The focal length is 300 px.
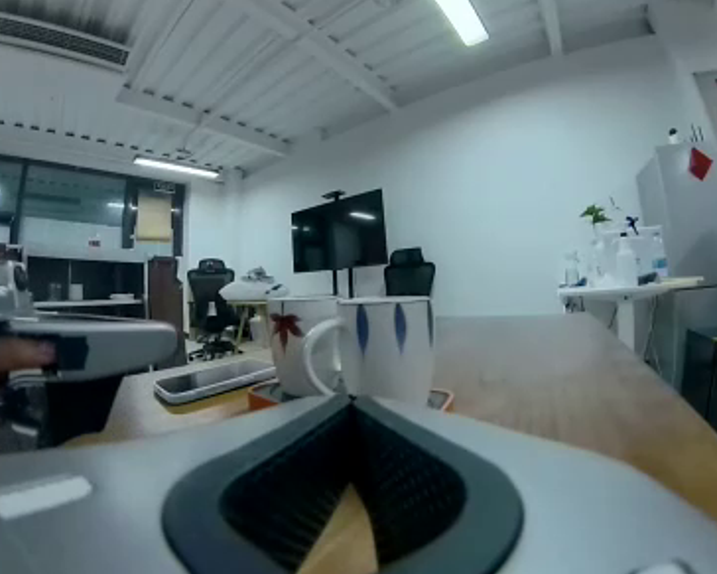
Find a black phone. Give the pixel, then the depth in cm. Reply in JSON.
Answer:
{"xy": [213, 385], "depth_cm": 31.4}

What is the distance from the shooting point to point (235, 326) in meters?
3.364

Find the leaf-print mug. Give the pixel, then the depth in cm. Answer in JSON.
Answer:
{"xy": [294, 346], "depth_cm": 25.2}

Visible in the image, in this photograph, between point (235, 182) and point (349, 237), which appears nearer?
point (349, 237)

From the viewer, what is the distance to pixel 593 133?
1.824 meters

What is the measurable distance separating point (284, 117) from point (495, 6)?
260.6 cm

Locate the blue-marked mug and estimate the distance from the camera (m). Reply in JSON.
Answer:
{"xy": [389, 350], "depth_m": 0.199}

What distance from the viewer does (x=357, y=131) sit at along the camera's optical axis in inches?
127.80

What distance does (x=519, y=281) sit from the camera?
7.584 ft

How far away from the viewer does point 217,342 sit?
3.146 m

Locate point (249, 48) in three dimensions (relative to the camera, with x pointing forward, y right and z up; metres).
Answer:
(2.051, -0.982, 2.099)

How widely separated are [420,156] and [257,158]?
2788 mm

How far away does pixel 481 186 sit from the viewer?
244.6 cm

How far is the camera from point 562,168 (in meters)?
2.023

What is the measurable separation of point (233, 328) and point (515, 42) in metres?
4.306

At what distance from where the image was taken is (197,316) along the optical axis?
3028 mm

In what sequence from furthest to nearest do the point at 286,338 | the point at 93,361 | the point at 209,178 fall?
the point at 209,178 > the point at 286,338 > the point at 93,361

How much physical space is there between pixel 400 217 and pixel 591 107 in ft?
6.617

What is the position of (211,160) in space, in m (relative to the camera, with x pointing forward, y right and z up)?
(4.059, -2.295, 1.922)

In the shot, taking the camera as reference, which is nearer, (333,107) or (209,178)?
(333,107)
